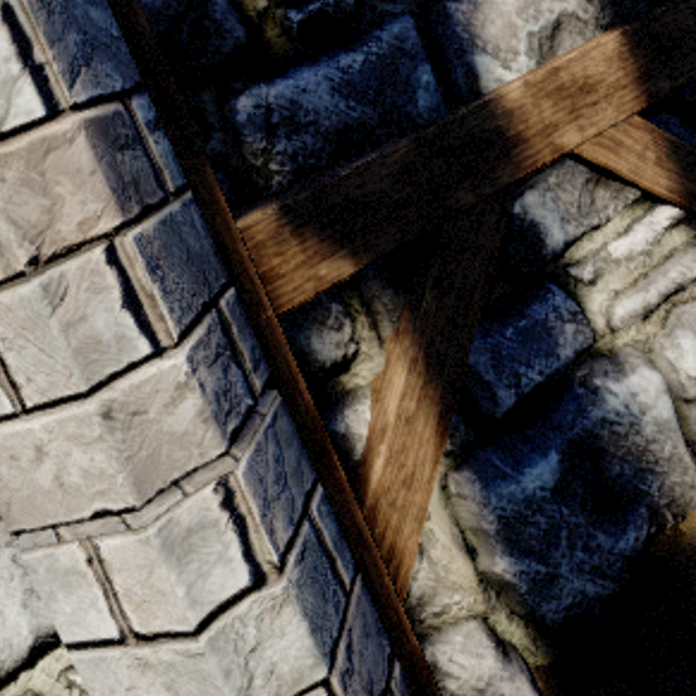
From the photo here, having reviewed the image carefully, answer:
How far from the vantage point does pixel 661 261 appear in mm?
2793

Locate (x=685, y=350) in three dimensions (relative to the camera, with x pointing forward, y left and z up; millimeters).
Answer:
(2756, -1078, 31)

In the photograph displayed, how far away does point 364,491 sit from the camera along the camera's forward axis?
2263 millimetres

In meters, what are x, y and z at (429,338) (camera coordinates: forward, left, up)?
(2.28, -0.22, 0.05)

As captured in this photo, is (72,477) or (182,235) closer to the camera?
(72,477)

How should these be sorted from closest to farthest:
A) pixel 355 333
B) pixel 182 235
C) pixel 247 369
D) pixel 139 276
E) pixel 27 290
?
pixel 27 290
pixel 139 276
pixel 182 235
pixel 247 369
pixel 355 333

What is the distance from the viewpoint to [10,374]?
4.63 feet

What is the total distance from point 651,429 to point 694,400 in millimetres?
249

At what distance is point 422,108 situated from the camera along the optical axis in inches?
89.6

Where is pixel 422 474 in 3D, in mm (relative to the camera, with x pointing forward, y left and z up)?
(2324, -189, -327)

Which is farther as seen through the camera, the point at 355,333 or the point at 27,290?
the point at 355,333

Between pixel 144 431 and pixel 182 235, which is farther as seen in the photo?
pixel 182 235

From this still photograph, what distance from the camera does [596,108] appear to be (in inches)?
98.4

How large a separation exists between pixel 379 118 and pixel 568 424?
1.09m

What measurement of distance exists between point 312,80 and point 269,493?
116 centimetres

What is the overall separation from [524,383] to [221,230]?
1.11 meters

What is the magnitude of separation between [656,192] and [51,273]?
2.10 m

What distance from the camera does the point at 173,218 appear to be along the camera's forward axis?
1570 mm

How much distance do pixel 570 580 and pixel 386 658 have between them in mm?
743

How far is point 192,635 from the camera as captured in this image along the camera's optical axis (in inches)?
62.2

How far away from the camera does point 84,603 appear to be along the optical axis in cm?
162

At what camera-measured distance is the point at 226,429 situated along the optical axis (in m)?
1.58

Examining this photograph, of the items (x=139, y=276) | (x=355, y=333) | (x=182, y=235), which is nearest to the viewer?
(x=139, y=276)
